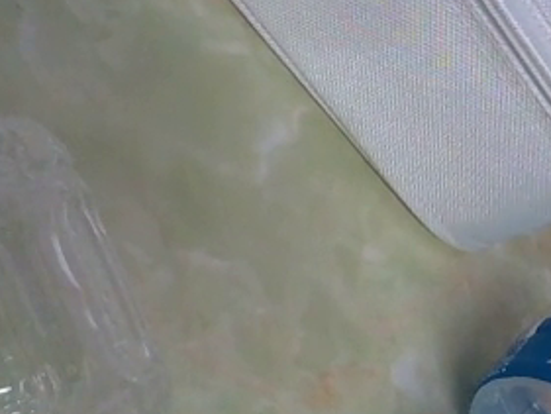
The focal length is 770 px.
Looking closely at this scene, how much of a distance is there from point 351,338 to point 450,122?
8.3 centimetres

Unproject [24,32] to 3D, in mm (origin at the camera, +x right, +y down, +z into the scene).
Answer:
(-71, -50, 229)

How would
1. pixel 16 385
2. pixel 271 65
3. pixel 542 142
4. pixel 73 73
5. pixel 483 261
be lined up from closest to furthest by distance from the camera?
pixel 16 385 < pixel 73 73 < pixel 542 142 < pixel 271 65 < pixel 483 261

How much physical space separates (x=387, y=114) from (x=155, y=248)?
99mm

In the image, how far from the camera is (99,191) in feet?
0.75

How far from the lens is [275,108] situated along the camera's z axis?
11.06 inches

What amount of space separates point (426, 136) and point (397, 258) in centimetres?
5.1

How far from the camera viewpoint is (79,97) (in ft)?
0.77

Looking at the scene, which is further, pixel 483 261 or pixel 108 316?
pixel 483 261

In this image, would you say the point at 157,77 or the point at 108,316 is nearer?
the point at 108,316

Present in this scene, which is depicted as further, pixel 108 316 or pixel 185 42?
pixel 185 42

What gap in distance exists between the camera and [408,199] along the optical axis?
301 millimetres

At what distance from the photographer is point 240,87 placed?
0.896ft

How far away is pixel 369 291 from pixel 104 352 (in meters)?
0.15

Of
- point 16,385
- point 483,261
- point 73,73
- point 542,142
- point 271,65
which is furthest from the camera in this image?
point 483,261

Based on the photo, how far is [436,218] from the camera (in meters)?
0.30

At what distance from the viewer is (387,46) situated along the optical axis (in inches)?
10.22

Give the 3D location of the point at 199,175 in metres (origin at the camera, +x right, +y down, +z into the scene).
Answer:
(-0.024, -0.010, 0.251)

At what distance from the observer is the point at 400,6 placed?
248mm

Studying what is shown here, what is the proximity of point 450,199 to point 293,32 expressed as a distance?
3.37 inches

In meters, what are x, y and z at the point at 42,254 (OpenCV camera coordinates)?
(-0.042, 0.009, 0.145)

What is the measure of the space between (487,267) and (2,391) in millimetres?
239

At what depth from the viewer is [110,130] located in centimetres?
23.6
